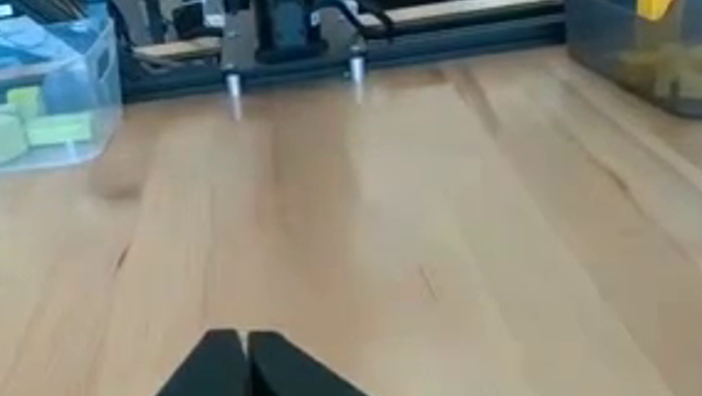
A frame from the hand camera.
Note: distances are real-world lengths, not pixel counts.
the spot at pixel (x=196, y=149) to the spot at pixel (x=283, y=288) dist = 212 mm
estimated depth of the spot at pixel (x=327, y=152) = 573 mm
the spot at pixel (x=283, y=288) depth estimate = 420 mm
viewer distance to the spot at pixel (x=166, y=117) = 664 mm
measured depth of the spot at pixel (x=245, y=315) = 397 mm
depth reading for the spot at pixel (x=154, y=189) = 541 mm
